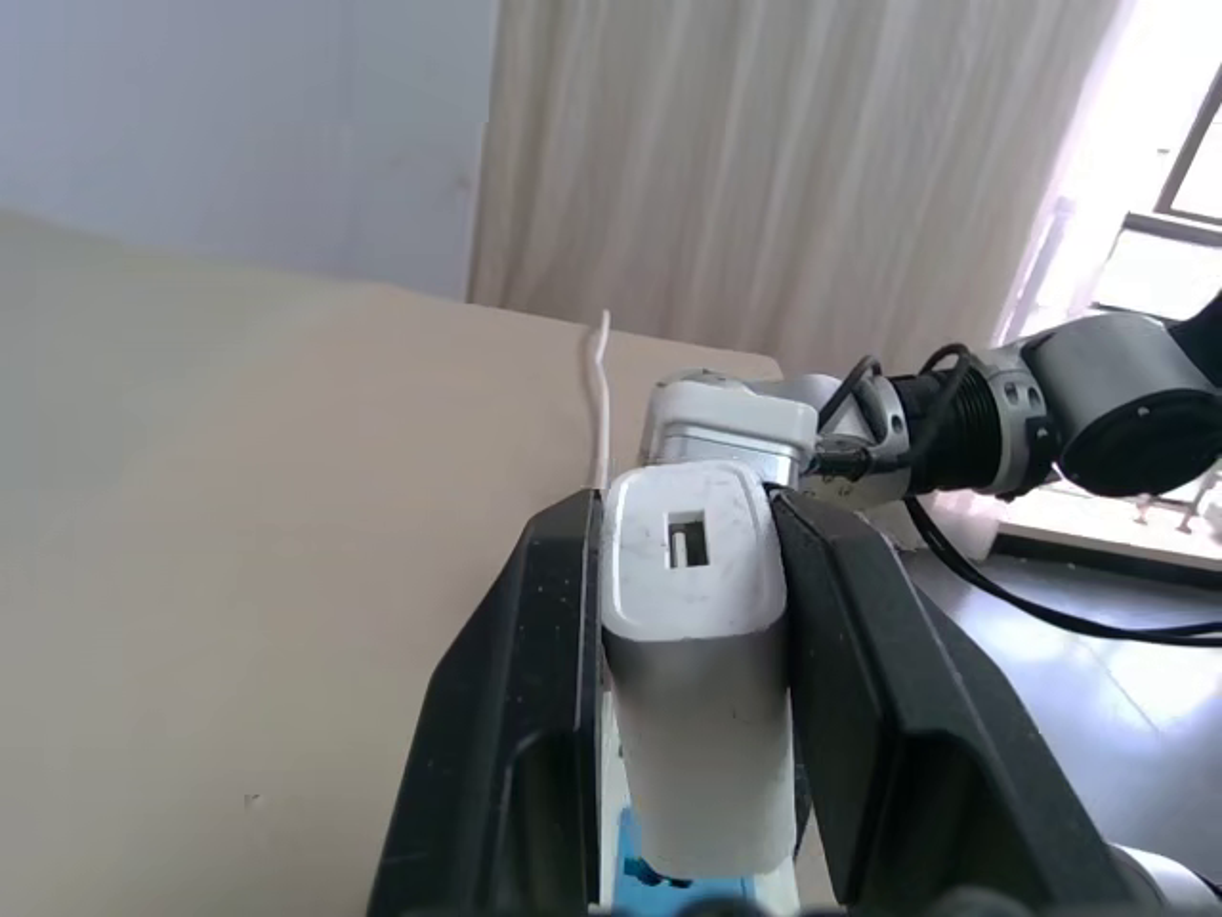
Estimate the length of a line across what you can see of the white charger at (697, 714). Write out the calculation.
Physical span: about 5.7 cm
Edges: (685, 462), (706, 876)
Span in pixels = sqrt((706 - 685)^2 + (876 - 462)^2) = 415 px
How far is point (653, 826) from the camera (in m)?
0.100
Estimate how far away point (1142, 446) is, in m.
0.303
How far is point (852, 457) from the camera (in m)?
0.305
